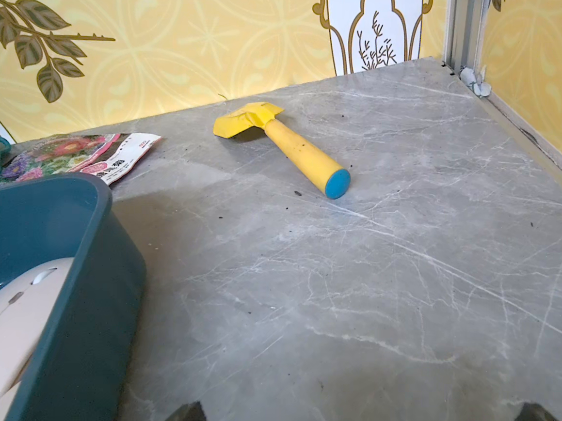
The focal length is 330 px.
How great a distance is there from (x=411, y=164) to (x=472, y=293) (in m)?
0.13

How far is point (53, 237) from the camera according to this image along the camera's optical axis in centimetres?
26.6

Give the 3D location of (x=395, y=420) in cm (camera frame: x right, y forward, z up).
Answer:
(5.4, 14.3, -9.4)

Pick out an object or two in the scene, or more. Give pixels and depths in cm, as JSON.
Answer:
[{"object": "teal box", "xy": [95, 264], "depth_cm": 18.8}]

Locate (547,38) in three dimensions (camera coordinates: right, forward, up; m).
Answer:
(0.271, 0.296, 0.166)

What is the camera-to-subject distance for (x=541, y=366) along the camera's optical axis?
0.14m

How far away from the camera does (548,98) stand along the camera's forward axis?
1.010ft

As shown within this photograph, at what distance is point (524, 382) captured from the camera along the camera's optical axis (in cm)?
13.7

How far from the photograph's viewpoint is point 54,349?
0.15m

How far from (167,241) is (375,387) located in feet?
0.63

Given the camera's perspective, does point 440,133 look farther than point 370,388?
Yes

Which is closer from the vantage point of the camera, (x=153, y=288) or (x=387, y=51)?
(x=153, y=288)

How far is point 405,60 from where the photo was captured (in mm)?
463

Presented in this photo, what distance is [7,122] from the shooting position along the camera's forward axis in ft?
1.66

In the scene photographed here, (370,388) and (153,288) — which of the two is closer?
(370,388)

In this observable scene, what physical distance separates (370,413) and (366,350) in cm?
3.0

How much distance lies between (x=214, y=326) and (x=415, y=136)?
23.8 centimetres

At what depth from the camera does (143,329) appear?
22.3 centimetres
